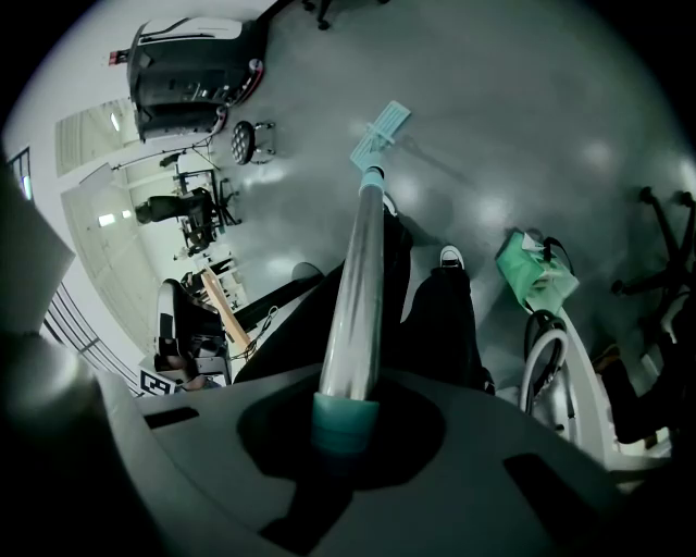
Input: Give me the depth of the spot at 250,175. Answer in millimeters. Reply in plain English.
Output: The range from the camera to the spot at 250,175 is 1324 mm.
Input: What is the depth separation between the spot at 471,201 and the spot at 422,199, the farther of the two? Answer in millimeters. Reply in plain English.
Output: Relative to the camera, the spot at 422,199 is deeper than the spot at 471,201 by 117 mm.
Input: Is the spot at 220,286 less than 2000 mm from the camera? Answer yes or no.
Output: No
